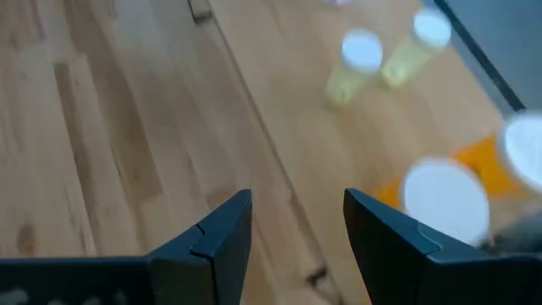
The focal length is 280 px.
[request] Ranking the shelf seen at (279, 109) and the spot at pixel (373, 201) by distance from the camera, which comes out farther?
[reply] shelf seen at (279, 109)
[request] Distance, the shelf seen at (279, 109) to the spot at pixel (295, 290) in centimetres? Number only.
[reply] 21.5
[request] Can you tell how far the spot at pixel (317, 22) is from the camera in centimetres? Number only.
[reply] 24.7
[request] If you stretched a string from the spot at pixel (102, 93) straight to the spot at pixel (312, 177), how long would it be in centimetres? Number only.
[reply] 31.9
